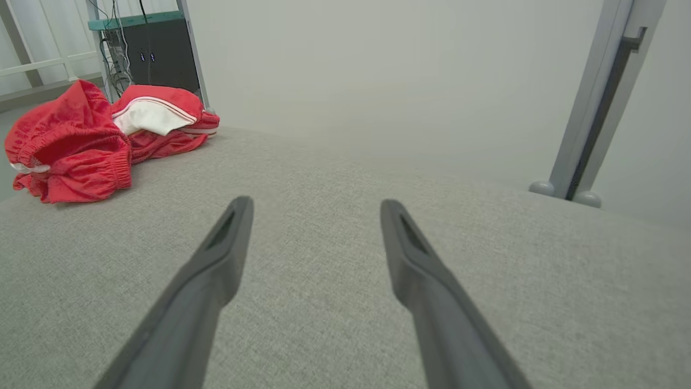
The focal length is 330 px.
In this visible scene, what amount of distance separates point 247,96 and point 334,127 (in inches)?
12.58

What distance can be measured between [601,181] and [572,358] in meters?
0.494

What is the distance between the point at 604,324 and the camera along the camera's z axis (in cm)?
20.7

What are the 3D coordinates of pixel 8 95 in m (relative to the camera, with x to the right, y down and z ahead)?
(-2.494, -0.736, 2.112)

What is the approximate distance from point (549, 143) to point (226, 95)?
870mm

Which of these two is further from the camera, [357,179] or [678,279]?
[357,179]

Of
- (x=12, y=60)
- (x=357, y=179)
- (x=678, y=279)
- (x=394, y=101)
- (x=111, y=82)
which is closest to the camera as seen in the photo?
(x=678, y=279)

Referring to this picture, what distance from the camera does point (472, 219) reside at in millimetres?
305

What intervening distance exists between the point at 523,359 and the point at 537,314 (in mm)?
38

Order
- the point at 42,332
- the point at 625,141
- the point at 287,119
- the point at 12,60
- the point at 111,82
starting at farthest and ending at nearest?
the point at 12,60 → the point at 111,82 → the point at 287,119 → the point at 625,141 → the point at 42,332

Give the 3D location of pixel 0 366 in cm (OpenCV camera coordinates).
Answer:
(-22.7, 11.4, 18.7)

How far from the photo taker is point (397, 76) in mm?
671

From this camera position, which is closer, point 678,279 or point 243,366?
point 243,366

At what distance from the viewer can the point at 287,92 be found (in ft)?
2.787

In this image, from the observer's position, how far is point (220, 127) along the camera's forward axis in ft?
1.871

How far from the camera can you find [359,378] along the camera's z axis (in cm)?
17.7

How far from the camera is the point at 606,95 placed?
1.687 feet

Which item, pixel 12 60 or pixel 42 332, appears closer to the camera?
pixel 42 332

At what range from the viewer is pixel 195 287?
7.1 centimetres

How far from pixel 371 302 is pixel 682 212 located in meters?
0.587

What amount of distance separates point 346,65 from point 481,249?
57.5cm

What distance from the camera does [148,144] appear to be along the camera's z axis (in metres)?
0.423

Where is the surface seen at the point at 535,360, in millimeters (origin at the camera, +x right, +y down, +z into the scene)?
(106, 93, 187)
